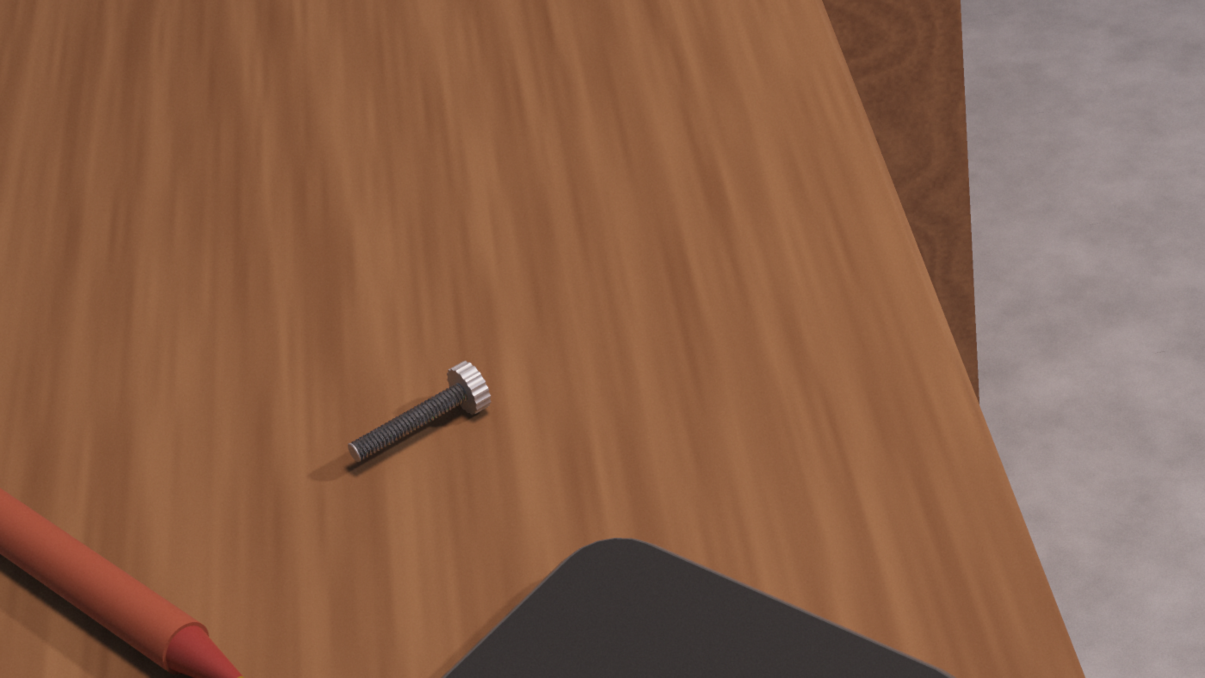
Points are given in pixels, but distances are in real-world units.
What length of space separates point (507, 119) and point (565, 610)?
16.4 centimetres

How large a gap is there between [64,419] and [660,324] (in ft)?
0.38

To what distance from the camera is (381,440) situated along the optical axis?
0.43 metres

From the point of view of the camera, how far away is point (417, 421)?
43.5cm

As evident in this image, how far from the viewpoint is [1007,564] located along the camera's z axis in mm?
394

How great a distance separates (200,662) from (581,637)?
63 millimetres

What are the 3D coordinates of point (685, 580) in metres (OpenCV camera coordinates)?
(0.013, 0.039, 0.389)

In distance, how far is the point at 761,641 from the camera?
1.233ft

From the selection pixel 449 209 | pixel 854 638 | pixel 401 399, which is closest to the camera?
pixel 854 638

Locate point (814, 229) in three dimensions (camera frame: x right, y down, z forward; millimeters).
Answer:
(42, -22, 475)

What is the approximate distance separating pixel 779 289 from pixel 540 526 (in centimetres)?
7.6

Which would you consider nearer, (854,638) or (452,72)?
(854,638)

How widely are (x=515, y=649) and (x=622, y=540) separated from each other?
29 millimetres

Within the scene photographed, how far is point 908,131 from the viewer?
1.16 m

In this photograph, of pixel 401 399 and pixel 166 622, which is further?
pixel 401 399

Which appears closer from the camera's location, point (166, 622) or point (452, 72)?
point (166, 622)

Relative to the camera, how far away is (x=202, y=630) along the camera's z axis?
0.40 metres

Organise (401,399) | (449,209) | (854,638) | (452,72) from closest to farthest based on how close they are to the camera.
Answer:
1. (854,638)
2. (401,399)
3. (449,209)
4. (452,72)

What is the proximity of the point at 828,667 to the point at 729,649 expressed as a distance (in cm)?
1.6

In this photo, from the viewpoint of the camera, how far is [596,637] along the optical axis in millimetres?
381

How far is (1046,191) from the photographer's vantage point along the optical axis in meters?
1.73

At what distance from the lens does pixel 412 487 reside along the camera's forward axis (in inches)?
16.90

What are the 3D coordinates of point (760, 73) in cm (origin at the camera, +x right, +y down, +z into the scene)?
(3.5, -5.8, 52.4)
